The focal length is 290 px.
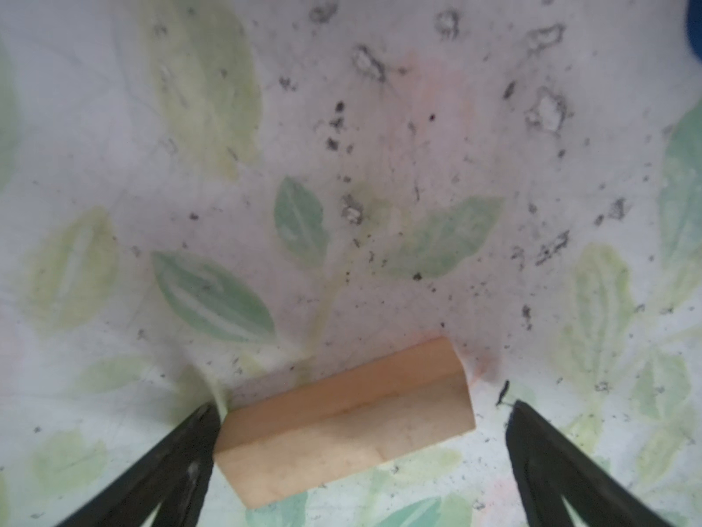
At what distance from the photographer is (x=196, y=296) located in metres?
0.084

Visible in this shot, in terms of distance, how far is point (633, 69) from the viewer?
7.1 cm

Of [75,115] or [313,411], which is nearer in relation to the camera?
[75,115]

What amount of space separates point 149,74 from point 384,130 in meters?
0.053

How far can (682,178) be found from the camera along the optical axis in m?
0.082

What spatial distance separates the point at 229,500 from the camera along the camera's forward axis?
0.115 metres

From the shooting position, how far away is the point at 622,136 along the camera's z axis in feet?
0.251

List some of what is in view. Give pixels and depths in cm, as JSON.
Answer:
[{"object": "plain tan plank", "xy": [345, 424], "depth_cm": 8.8}]

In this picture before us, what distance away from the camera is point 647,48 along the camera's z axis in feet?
0.227

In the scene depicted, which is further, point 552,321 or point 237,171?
point 552,321

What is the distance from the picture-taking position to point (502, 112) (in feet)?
0.238

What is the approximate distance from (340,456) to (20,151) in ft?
0.353

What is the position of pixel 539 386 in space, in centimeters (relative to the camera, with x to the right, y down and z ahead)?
(7.0, 4.2, 10.7)

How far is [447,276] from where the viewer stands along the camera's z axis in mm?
88

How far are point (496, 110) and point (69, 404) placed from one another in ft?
0.472

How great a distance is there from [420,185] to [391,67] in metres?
0.027

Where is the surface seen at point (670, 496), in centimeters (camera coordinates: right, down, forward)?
(15.5, 10.5, 13.9)
